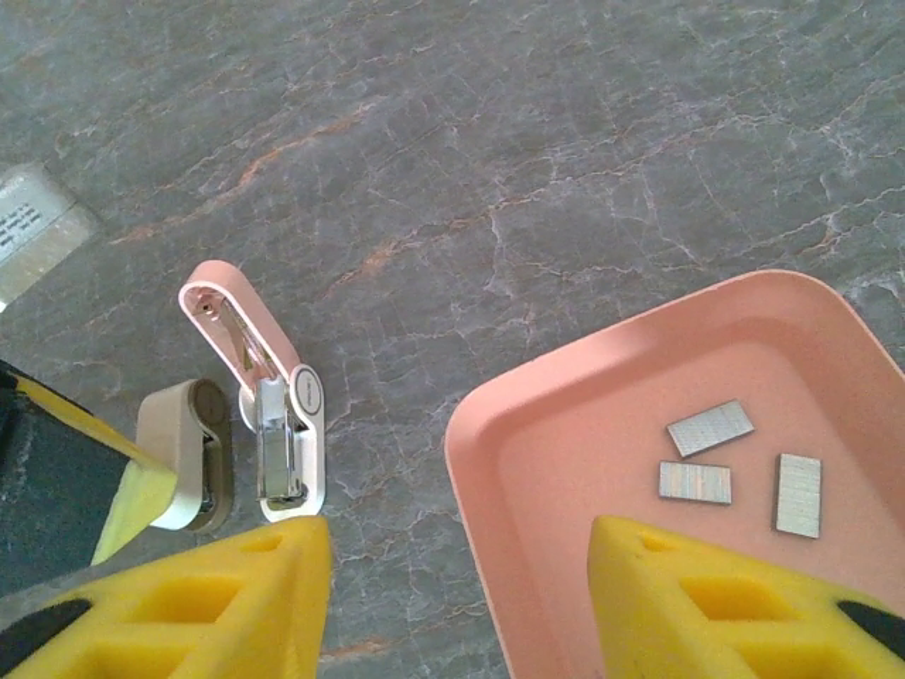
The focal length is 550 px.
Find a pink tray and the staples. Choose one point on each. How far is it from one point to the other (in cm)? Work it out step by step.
Pink tray: pixel (566, 468), depth ~ 20.8 cm
Staples: pixel (707, 429), depth ~ 19.4 cm
Offset in the image plane ~ 5.0 cm
Depth offset = 20.8 - 19.4 = 1.4 cm
Straight-line distance = sqrt(offset in the image plane**2 + depth offset**2) = sqrt(5.0**2 + 1.4**2) = 5.2 cm
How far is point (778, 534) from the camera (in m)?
0.180
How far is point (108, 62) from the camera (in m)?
0.420
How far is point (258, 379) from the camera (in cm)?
23.9
